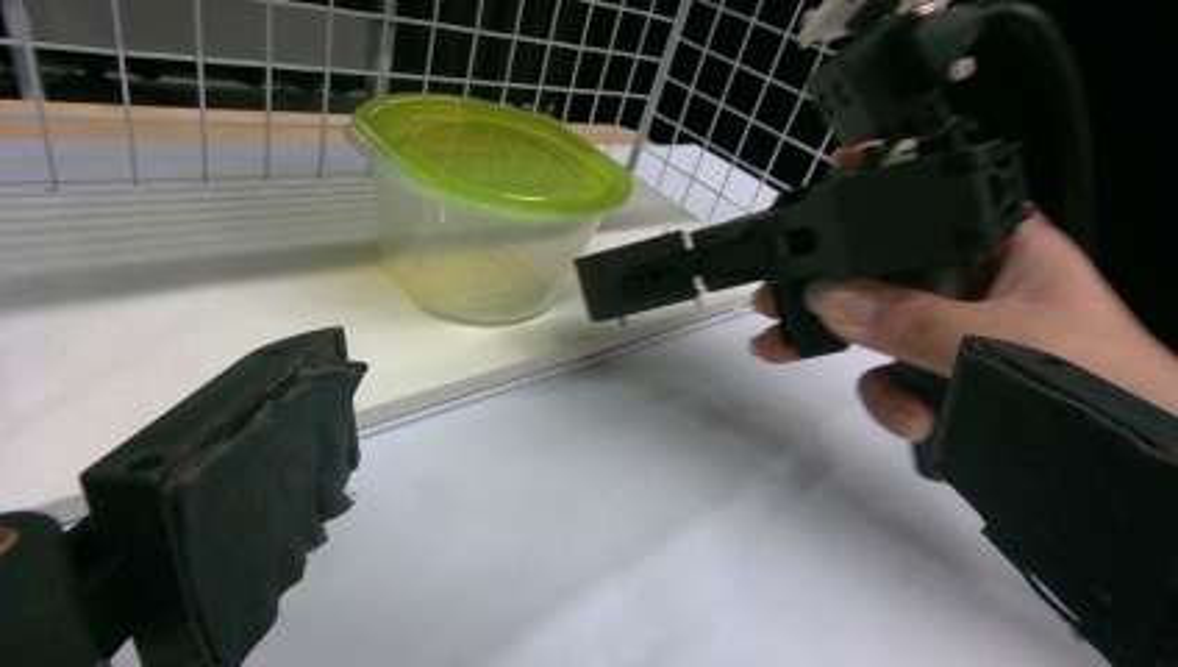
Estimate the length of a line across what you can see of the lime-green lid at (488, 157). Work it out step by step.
Actual span ≈ 10.5 cm
Edges: (351, 123), (629, 192)
Span in pixels = √((629 - 351)² + (192 - 123)²) = 286 px
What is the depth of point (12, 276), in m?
0.190
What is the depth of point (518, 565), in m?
0.180
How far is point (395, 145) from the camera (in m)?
0.210
